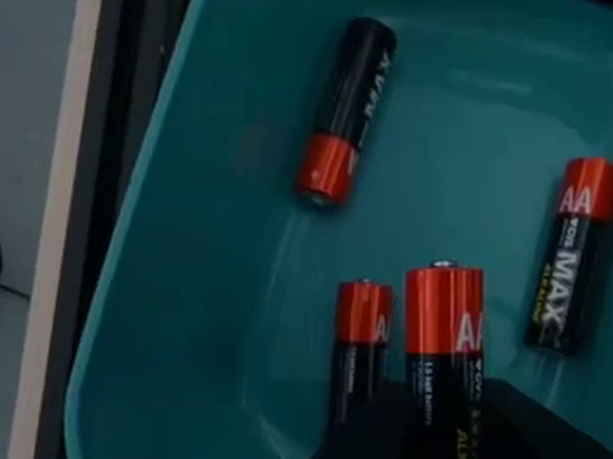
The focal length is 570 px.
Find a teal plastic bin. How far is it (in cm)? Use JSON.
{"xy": [540, 79], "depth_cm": 14.3}
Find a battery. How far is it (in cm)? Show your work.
Location: (369, 44)
Endpoints: (321, 103), (370, 120)
Span in the image = √((370 - 321)² + (120 - 103)²) = 52 px
Real span ≈ 1.3 cm
Depth = focal length · real span / span in the image = 570 · 1.3 / 52 = 14.2 cm
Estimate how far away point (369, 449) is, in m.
0.075
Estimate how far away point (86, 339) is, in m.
0.084
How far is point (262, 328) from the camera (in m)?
0.139
